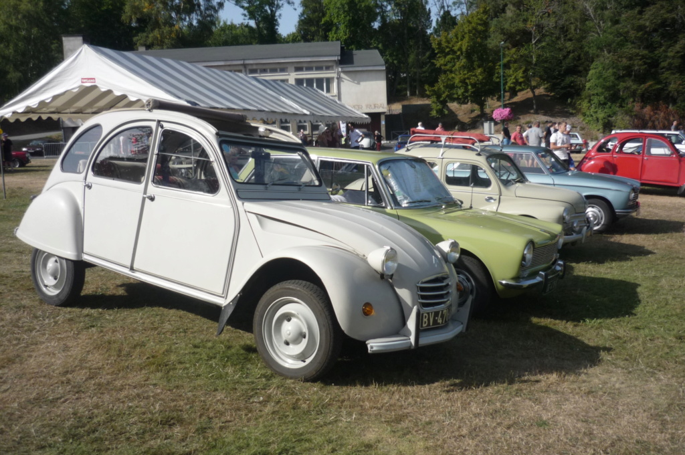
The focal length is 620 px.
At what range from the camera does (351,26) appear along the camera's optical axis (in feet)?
242

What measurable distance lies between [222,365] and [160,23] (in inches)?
2384

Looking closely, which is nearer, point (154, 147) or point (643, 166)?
point (154, 147)

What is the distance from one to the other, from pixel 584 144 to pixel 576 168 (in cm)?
2248

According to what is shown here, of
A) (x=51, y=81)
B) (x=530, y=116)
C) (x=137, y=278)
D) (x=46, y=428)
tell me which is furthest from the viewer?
(x=530, y=116)

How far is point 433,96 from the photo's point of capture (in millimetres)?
60531

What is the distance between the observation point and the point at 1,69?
5638 centimetres

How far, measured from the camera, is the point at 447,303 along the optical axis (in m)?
4.78

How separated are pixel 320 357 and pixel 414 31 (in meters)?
77.1

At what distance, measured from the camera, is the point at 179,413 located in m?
4.00

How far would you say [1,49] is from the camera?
56188mm

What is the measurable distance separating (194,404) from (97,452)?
778 millimetres

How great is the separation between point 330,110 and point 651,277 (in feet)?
38.1

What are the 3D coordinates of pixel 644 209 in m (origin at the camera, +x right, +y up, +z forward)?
(7.43, 0.45, 15.32)

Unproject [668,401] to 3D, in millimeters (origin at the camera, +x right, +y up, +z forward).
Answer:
(2365, -1264, 4520)

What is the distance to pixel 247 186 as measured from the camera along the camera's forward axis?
17.0 feet

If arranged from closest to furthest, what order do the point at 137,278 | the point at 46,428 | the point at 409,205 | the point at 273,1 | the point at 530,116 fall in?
the point at 46,428, the point at 137,278, the point at 409,205, the point at 530,116, the point at 273,1

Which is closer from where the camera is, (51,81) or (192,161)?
(192,161)

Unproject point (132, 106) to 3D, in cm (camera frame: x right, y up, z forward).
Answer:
(-469, 271, 1389)

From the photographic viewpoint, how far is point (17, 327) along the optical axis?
559 cm

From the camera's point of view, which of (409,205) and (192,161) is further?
(409,205)

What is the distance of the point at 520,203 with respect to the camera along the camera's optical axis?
921cm

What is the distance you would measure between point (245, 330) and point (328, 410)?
1.80 m
